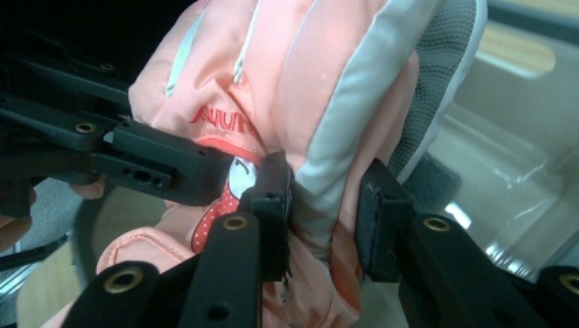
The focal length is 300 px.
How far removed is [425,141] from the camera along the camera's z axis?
11.1cm

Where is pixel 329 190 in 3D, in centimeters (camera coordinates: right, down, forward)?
(1.2, 0.8, 8.6)

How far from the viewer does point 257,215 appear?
0.239 ft

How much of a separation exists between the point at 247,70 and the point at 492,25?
0.485ft

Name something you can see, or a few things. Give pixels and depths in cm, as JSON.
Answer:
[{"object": "glove", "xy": [307, 82], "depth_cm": 7.6}]

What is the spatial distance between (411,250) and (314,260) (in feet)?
0.10

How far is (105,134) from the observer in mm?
100

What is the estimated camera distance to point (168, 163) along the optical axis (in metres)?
0.09

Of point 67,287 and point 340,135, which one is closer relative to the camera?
point 340,135

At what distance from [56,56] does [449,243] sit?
173 mm

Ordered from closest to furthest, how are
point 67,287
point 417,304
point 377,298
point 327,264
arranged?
point 417,304 < point 327,264 < point 377,298 < point 67,287

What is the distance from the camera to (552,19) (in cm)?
14.0

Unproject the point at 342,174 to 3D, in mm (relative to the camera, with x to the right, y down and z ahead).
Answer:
(15, 3, 85)

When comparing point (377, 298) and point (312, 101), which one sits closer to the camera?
point (312, 101)

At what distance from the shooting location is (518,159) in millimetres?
195

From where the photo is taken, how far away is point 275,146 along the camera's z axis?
0.322 ft

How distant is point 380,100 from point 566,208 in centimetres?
18.0

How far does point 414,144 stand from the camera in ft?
0.36
